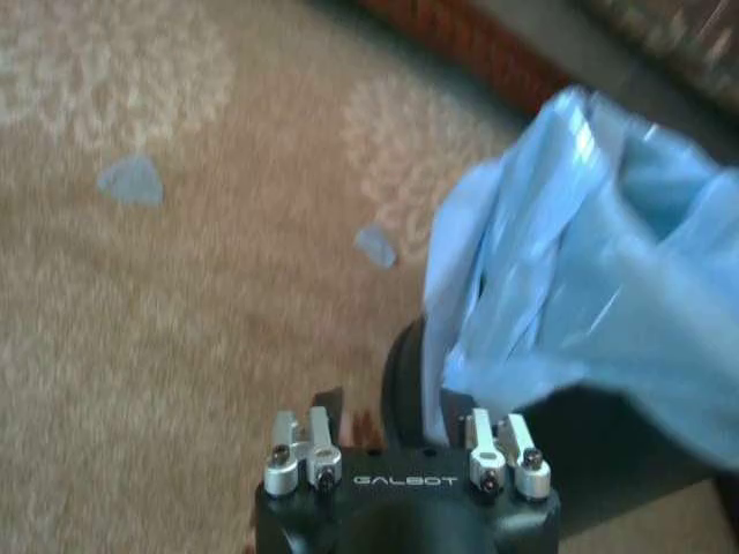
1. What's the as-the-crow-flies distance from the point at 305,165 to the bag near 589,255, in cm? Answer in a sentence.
I get 39.4 cm.
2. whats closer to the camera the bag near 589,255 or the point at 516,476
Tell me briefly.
The point at 516,476, it seems.
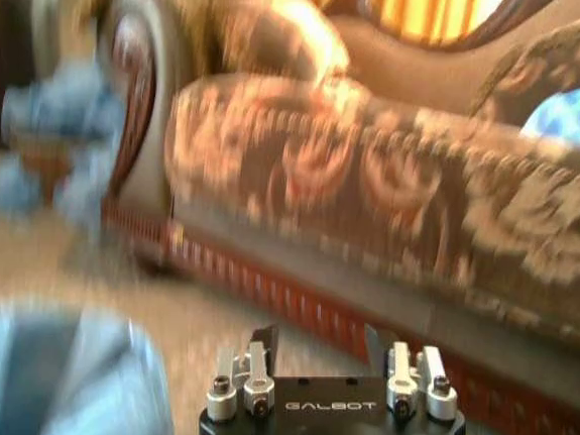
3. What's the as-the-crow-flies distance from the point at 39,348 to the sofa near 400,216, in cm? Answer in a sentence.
I get 49.7 cm.
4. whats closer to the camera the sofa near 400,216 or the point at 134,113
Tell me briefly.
The sofa near 400,216, it seems.
